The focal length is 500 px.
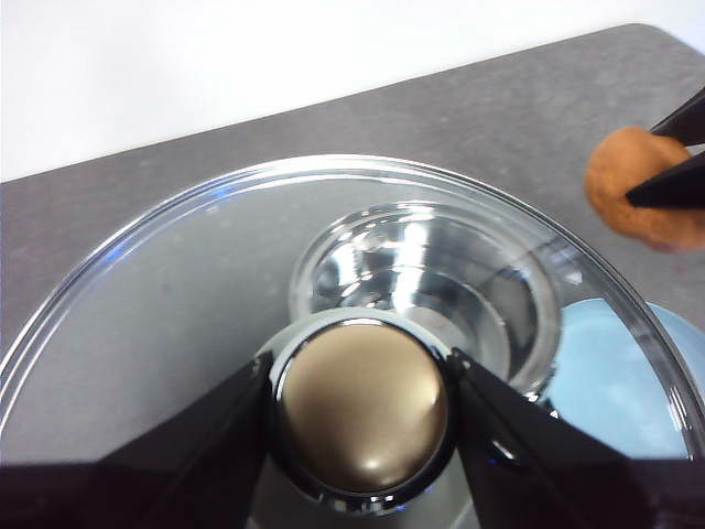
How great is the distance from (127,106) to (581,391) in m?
0.70

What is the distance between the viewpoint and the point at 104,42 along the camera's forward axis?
0.66m

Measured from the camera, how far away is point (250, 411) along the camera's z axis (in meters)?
0.10

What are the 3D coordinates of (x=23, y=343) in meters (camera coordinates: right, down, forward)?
(-0.116, 0.027, 0.174)

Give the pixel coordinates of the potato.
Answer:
(619, 173)

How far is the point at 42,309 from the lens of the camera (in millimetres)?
179

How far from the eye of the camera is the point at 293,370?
0.11 meters

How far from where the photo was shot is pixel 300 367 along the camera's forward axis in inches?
4.32

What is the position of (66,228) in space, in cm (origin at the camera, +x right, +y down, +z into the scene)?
(-40.1, -5.0, 68.6)

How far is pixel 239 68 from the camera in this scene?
77.4 centimetres

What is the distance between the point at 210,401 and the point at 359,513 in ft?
0.12

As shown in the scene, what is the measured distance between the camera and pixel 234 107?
819mm

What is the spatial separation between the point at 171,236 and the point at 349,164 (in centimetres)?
8.1

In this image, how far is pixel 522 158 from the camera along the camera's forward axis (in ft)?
2.57

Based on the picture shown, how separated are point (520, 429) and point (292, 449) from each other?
0.05 meters

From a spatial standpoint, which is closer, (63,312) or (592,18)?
(63,312)

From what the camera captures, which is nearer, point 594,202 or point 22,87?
point 594,202

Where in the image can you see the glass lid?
(165,287)

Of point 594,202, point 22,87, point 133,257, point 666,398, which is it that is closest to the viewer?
point 666,398
